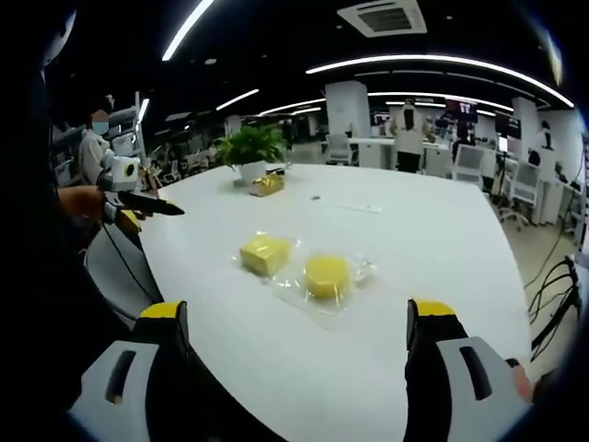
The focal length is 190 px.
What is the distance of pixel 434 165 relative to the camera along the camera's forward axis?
241.5 centimetres

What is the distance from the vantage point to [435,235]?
0.415m

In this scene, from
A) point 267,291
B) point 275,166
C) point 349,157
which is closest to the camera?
point 267,291

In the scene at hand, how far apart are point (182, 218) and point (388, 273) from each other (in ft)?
2.657

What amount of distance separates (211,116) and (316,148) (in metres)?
3.353

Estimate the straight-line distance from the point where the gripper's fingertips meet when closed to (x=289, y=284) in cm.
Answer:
23.6

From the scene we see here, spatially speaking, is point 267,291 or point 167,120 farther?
point 167,120

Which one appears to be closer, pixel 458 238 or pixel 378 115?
pixel 458 238

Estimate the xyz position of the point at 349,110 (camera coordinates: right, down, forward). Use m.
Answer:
(1.557, -3.182, 4.971)

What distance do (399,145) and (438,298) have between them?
9.022 ft

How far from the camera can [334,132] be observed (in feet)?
17.906

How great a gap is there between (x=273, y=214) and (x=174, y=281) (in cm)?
39.5

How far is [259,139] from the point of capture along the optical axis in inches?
36.90

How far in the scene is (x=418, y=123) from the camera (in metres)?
2.074

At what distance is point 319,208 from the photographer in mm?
665

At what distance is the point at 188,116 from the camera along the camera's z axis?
4.527m

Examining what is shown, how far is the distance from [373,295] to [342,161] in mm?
3552

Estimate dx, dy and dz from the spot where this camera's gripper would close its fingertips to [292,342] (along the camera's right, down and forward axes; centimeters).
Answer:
(-1.7, 12.1, 11.1)

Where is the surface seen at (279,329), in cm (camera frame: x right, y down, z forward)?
(-2.6, 16.9, 26.2)

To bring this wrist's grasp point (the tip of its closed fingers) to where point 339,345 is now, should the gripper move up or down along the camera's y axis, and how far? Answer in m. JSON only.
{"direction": "down", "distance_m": 0.120}

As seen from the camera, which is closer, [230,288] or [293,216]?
[230,288]

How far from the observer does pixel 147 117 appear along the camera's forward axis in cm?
373.7

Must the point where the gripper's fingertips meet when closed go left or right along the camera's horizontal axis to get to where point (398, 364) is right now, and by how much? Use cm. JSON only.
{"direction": "right", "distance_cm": 12.1}

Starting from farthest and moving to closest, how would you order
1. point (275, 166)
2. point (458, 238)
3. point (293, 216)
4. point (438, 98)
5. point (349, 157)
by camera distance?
point (438, 98) > point (349, 157) > point (275, 166) > point (293, 216) > point (458, 238)

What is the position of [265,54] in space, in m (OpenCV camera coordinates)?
(-0.656, -3.473, 2.994)

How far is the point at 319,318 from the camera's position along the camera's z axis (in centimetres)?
27.4

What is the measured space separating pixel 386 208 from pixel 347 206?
13.7cm
